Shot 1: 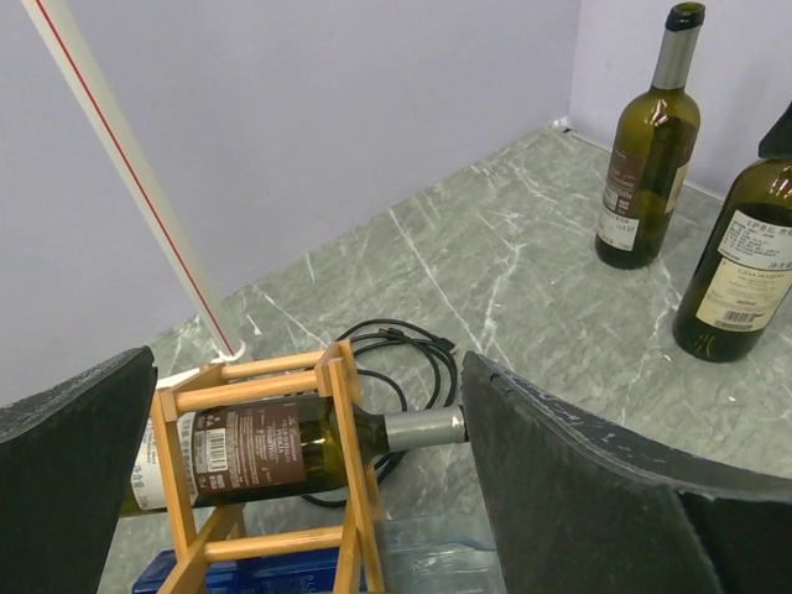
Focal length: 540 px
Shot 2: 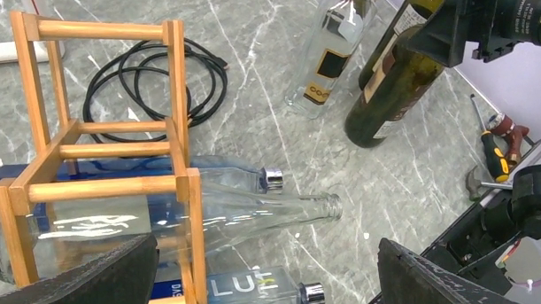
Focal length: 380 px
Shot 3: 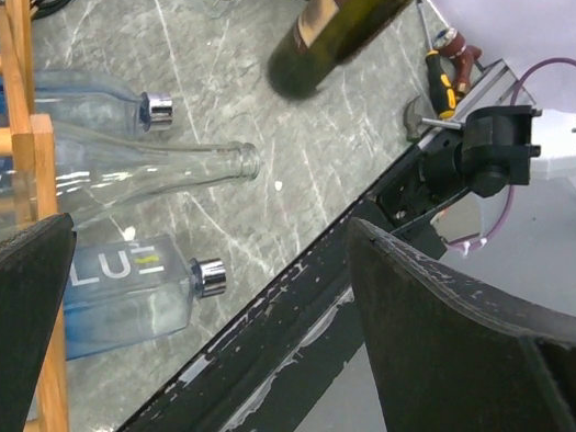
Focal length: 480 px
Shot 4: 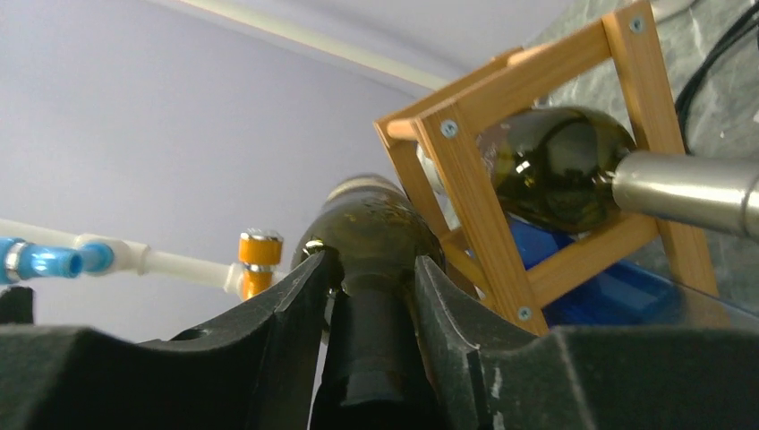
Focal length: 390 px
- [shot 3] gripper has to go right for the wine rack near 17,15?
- No
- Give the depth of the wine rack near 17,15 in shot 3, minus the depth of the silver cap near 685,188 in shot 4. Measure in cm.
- 12.5 cm
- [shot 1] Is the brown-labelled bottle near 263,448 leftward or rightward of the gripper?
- Left
